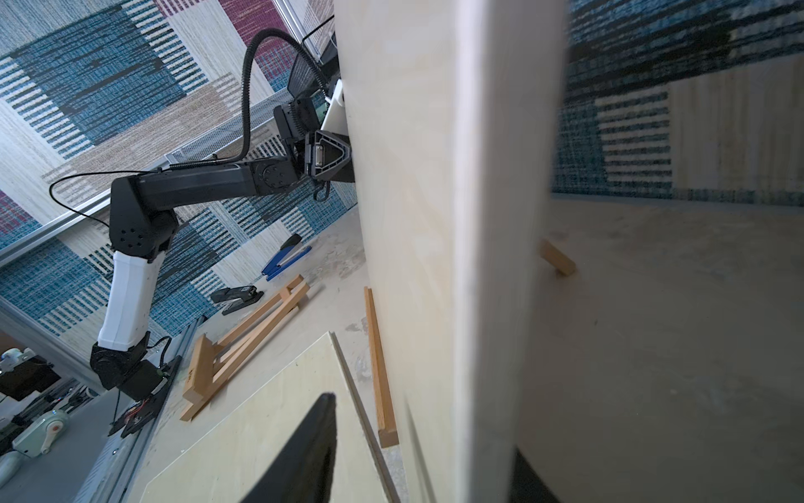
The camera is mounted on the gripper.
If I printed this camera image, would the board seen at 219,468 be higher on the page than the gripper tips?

No.

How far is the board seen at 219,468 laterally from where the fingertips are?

Left 21.6 centimeters.

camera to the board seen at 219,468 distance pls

33.8 centimeters.

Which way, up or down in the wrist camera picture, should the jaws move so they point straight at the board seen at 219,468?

Down.

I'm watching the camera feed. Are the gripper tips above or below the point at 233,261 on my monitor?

Below.

